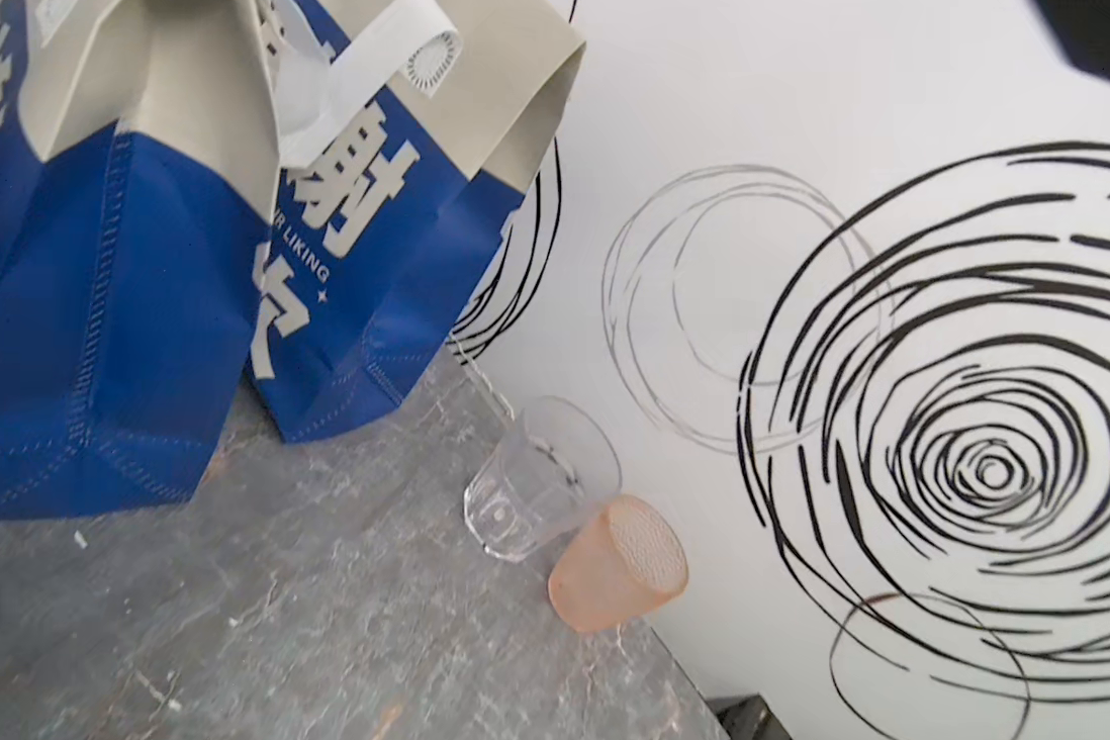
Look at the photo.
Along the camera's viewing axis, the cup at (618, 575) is 44cm out.
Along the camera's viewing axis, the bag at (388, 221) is 35cm out.
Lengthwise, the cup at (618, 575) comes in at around 10cm.
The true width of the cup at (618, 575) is 7cm.
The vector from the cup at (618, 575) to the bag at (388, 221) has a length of 25cm.
